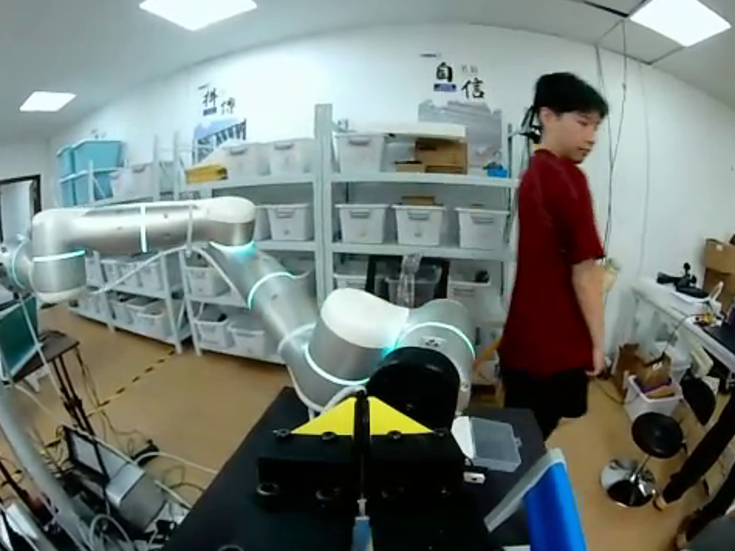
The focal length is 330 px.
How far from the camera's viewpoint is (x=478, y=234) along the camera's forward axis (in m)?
1.742

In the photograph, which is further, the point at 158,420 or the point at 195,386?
the point at 195,386

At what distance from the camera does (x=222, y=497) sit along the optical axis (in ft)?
1.559

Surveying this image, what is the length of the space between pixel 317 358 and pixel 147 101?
142.73 inches

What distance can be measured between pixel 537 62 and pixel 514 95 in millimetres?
370

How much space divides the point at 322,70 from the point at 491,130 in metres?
1.331

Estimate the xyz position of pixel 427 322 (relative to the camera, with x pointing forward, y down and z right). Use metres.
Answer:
(0.407, 0.059, 0.077)

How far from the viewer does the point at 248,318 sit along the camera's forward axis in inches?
92.19

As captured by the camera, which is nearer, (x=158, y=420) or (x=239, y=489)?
(x=239, y=489)

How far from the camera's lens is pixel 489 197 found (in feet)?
6.809

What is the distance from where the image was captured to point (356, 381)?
39.6cm

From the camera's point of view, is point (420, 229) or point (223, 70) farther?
point (223, 70)

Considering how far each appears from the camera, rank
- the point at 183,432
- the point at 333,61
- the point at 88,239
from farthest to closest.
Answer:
the point at 333,61
the point at 183,432
the point at 88,239

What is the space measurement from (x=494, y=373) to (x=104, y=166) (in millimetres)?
4024

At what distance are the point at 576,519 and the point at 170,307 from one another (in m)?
2.783

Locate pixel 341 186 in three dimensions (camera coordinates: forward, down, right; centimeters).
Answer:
(208.7, -58.4, -17.2)

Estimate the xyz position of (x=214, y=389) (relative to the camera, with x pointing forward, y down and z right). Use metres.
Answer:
(1.987, 0.783, -1.060)

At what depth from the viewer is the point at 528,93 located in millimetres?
1878

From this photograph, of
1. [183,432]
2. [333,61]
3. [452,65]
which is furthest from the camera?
[333,61]

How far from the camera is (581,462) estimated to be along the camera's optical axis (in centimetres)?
127.4

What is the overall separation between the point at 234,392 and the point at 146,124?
280.7cm

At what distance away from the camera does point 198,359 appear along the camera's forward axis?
2.326 meters

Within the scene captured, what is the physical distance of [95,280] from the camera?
2642 millimetres
